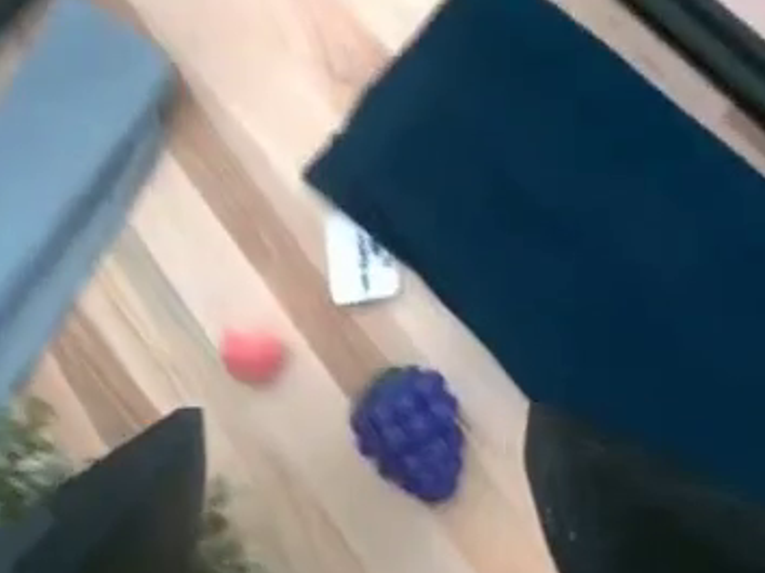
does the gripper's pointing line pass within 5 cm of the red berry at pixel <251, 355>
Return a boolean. false
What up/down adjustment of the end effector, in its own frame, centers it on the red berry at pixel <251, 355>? 9.1 cm down
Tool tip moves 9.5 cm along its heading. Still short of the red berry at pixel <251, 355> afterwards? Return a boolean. true
